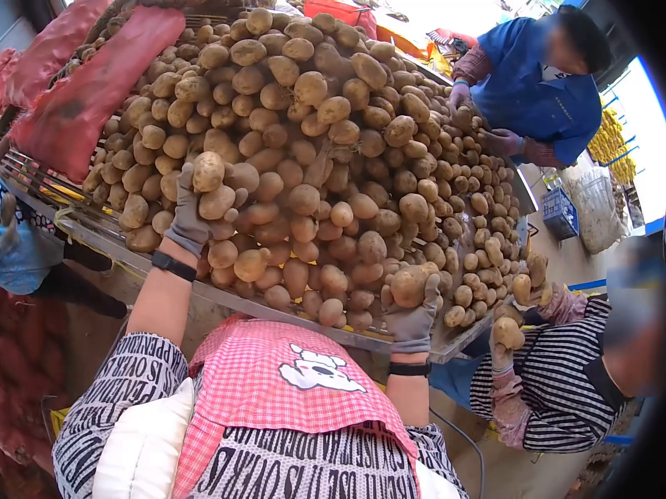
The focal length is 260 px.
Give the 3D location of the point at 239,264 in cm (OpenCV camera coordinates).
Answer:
(-17.0, 2.8, 44.4)

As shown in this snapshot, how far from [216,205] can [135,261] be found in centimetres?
23.0

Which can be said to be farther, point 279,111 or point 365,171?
point 365,171

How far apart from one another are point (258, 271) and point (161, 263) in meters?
0.185

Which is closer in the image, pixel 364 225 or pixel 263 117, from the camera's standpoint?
pixel 263 117

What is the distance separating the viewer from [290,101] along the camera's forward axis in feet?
1.349

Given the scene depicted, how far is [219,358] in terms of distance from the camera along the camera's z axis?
0.777 ft

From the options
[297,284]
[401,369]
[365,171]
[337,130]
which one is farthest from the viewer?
[365,171]

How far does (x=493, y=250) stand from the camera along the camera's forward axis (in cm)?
65.2

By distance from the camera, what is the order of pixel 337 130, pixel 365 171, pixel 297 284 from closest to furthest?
1. pixel 337 130
2. pixel 297 284
3. pixel 365 171

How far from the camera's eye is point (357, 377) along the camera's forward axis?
29.0cm

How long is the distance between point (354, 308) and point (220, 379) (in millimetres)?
360

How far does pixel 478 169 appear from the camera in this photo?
73.7 centimetres

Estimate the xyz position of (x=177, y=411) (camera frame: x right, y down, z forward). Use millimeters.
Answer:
(-120, 133, 146)

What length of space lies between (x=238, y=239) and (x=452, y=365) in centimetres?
83.7

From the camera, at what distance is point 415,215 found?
1.694 ft

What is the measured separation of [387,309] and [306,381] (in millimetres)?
248

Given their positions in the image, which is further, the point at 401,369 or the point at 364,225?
the point at 364,225

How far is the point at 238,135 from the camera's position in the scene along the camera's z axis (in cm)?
46.6

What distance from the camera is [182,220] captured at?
331 mm

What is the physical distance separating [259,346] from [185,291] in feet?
0.508

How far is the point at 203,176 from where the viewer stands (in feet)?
1.003

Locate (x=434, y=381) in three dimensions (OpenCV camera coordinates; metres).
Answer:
(0.434, 0.532, 0.884)
